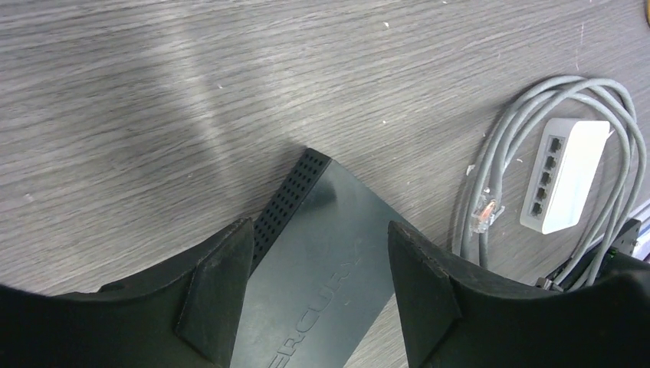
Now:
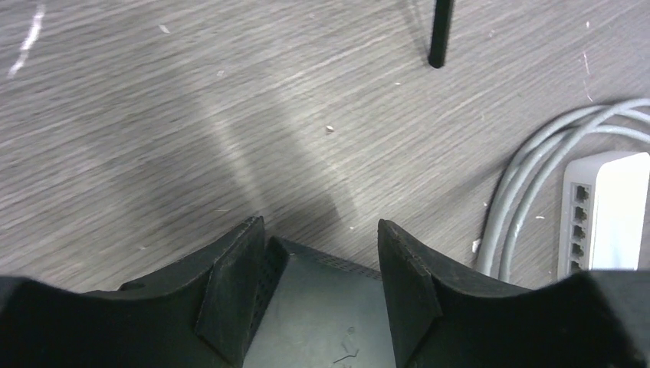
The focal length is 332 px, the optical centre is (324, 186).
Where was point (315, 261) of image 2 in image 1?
moved
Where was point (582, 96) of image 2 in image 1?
[572, 63]
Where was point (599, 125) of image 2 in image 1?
[577, 92]
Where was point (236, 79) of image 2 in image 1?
out of view
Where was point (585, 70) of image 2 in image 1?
[580, 40]
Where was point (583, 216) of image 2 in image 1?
[553, 164]
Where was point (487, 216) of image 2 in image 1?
[483, 146]
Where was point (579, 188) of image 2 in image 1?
[554, 140]
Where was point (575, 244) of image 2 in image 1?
[541, 189]
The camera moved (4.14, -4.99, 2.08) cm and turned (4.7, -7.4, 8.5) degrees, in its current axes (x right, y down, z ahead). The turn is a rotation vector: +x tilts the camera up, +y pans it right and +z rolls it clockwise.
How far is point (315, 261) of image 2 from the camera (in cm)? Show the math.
Same point in image 1: it moved, so can't triangulate
Depth ≈ 14.3 cm
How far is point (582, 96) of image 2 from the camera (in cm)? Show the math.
Same point in image 1: (572, 63)
Lens distortion: small
Corrected for the turn = (572, 63) rotated by (-4.7, 7.4, -8.5) degrees = (614, 41)
Disparity in y = 41 − 96 = -55 px
Pixels from centre = 41 − 186 = -145 px
Depth = (focal length × move down − pixels from centre × move ahead) ÷ disparity = (332 × (-4.99) − (-145) × 2.08) ÷ (-55) = (-1656.68 − (-301.6)) ÷ (-55) = -1355.08 ÷ (-55) = 24.6 cm
